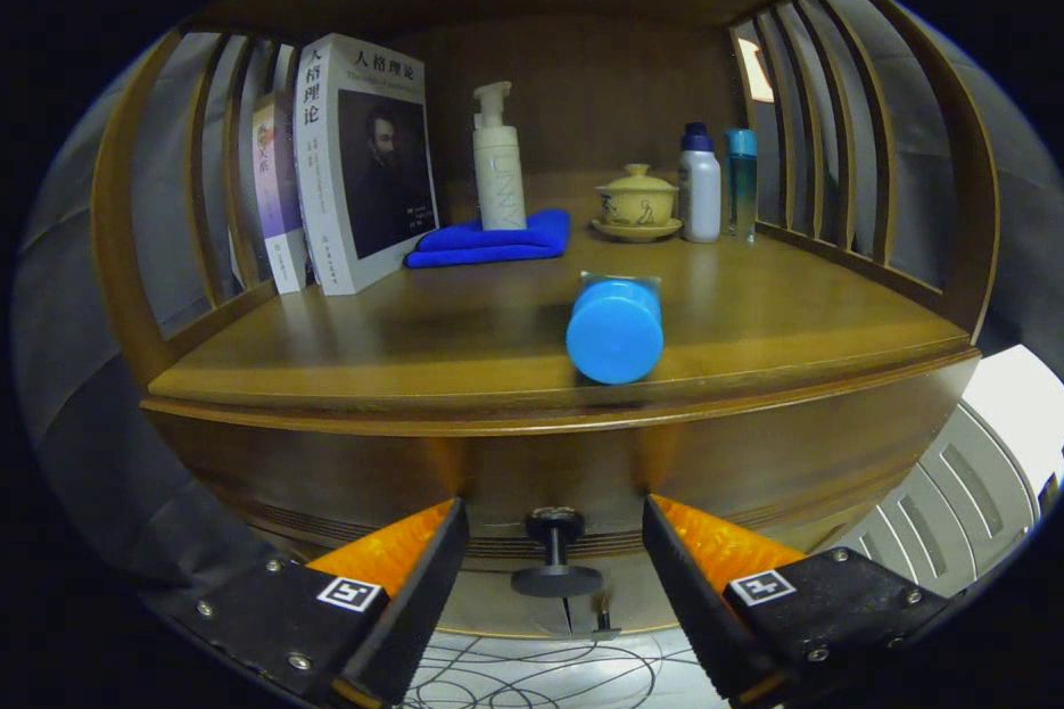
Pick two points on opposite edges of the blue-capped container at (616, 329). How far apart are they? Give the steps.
Physical size ≈ 2.9 cm
Edge pixels: (567, 326), (662, 334)
Size in the image = √((662 − 567)² + (334 − 326)²) = 95 px
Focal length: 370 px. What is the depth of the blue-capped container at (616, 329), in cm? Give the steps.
Distance from the camera = focal length × physical size ÷ size in the image = 370 × 2.9 ÷ 95 = 11.3 cm
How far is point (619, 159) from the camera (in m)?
0.389
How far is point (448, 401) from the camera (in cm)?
12.3
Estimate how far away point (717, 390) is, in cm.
12.0
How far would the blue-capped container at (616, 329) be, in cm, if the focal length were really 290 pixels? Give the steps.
Distance from the camera = focal length × physical size ÷ size in the image = 290 × 2.9 ÷ 95 = 8.9 cm
